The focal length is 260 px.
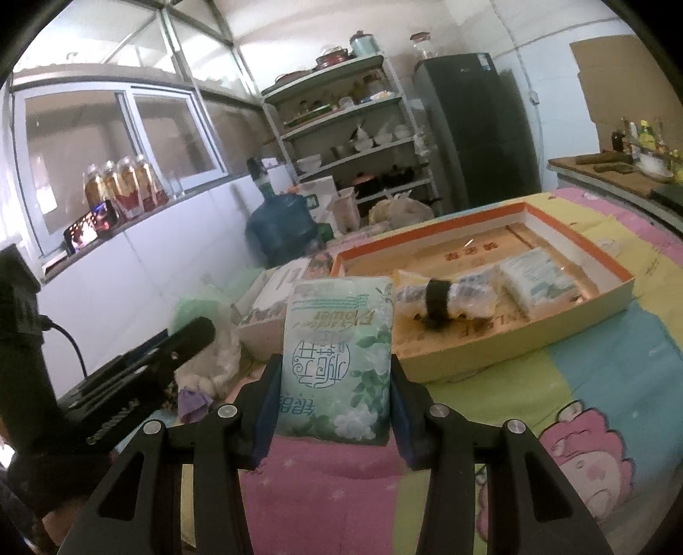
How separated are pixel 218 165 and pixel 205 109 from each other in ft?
1.112

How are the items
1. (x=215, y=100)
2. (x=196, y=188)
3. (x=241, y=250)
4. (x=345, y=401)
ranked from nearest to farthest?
1. (x=345, y=401)
2. (x=196, y=188)
3. (x=241, y=250)
4. (x=215, y=100)

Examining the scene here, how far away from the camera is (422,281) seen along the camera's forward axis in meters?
0.229

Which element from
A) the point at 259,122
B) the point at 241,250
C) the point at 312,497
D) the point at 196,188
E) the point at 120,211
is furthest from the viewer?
the point at 259,122

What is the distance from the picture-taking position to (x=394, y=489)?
12.1 centimetres

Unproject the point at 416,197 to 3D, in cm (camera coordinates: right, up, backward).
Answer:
(62.9, 74.6, -190.7)

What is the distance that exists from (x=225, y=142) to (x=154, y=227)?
991mm

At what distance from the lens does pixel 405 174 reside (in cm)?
182.3

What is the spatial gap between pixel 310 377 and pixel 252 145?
1.987 m

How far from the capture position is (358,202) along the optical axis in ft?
6.223

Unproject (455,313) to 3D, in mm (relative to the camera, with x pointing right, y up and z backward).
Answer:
(99, -17, -202)

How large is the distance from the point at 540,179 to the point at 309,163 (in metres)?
1.848

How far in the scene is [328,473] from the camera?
14.5 cm

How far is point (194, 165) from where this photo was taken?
0.936 m

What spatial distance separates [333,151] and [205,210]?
55.13 inches

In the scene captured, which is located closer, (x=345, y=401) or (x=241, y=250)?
(x=345, y=401)

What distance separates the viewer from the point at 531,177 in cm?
147.6

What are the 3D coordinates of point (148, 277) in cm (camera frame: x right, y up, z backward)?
(-45.5, 3.6, -52.2)

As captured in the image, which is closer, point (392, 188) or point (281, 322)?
point (281, 322)

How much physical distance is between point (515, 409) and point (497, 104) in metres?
2.041

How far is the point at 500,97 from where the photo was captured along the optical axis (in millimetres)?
1193

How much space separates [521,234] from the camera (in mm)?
284

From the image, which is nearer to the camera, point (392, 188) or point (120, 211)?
point (120, 211)
